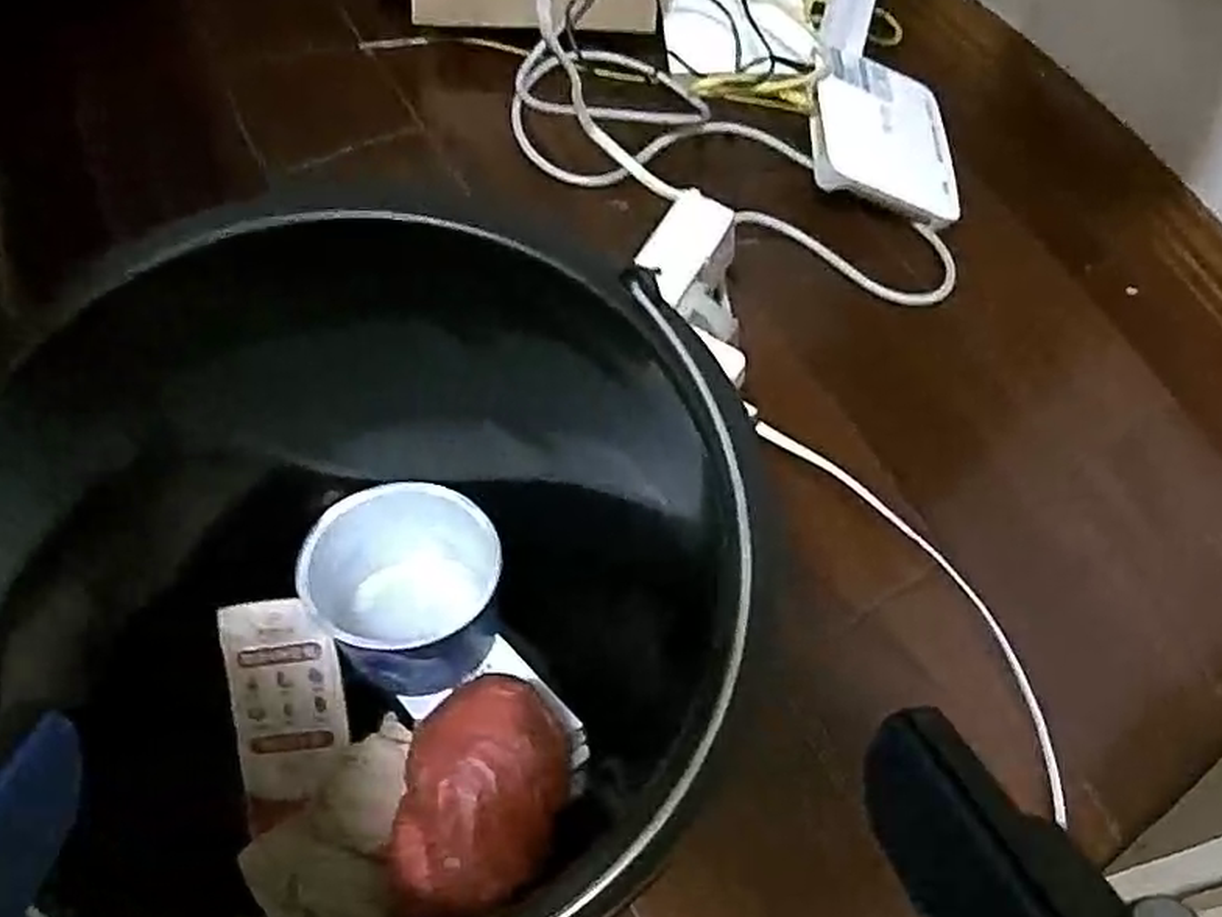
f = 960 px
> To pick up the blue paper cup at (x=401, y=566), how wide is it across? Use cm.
8.4 cm
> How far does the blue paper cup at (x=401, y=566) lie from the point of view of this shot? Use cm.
42.8 cm
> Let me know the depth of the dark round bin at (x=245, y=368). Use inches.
13.7 in
